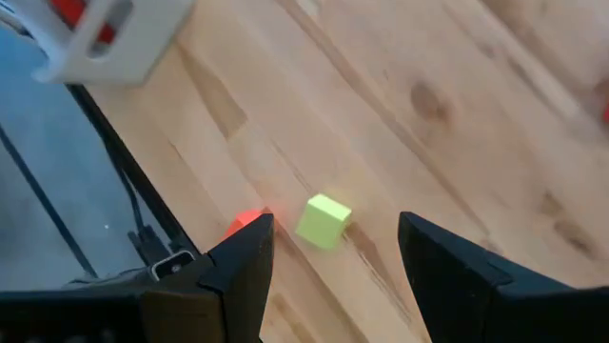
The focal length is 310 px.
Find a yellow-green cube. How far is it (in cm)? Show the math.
Location: (324, 219)
Opposite edges: (312, 242), (333, 201)
Span in pixels = sqrt((333 - 312)^2 + (242 - 201)^2) = 46 px
Physical span ≈ 3.6 cm
Distance = focal length * physical span / span in pixels = 310 * 3.6 / 46 = 24.3 cm
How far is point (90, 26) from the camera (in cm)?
22.1
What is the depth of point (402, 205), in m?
0.233
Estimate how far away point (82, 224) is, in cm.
156.9
